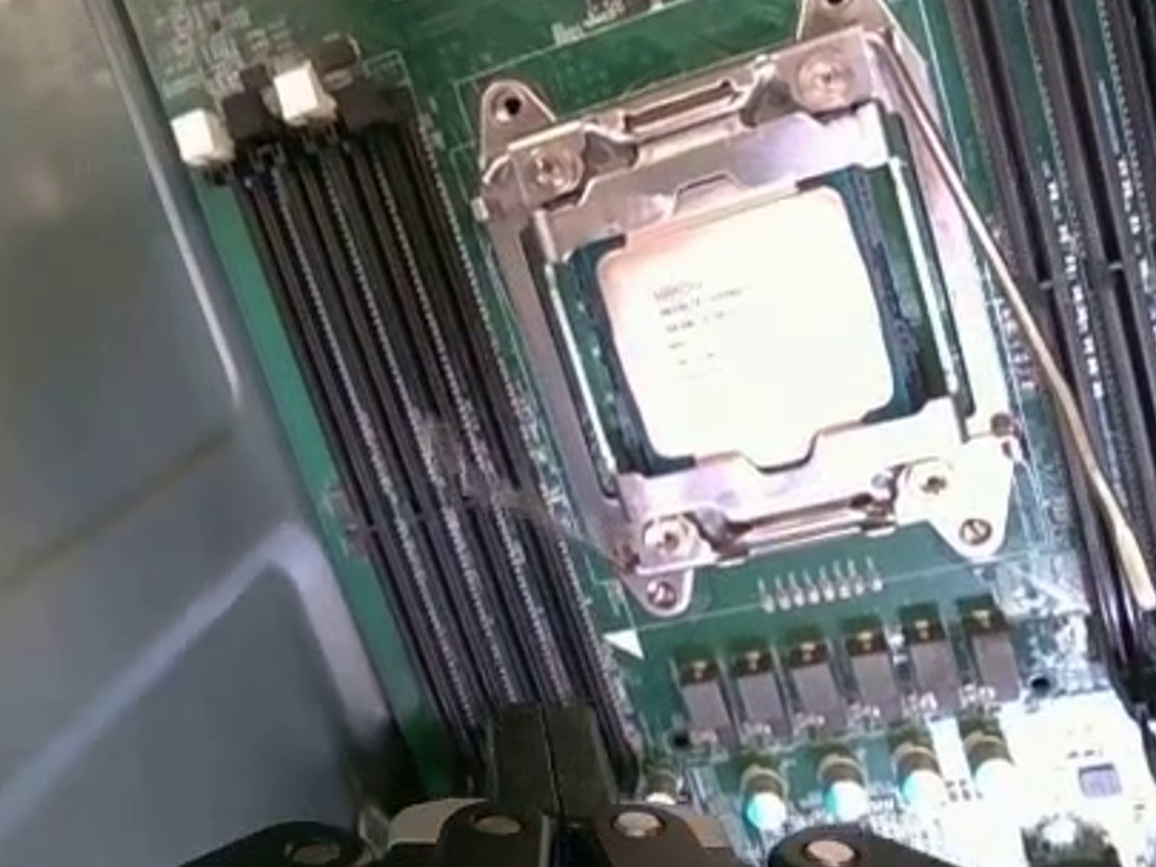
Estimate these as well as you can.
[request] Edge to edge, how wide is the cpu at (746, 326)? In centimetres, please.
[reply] 4.3cm
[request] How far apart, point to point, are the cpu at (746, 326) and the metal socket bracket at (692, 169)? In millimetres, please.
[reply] 28mm
